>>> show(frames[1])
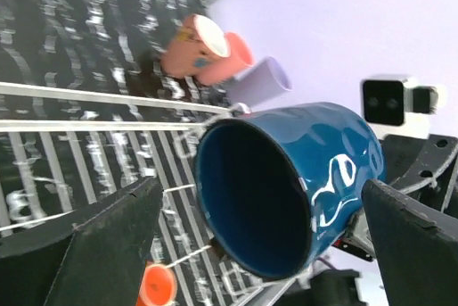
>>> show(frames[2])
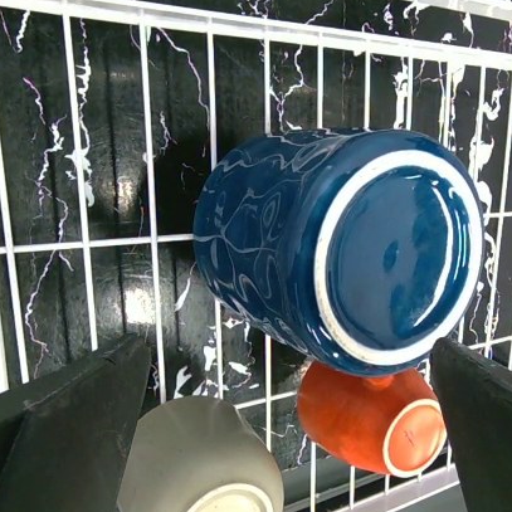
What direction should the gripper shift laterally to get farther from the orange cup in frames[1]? right
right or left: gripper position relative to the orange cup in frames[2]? left
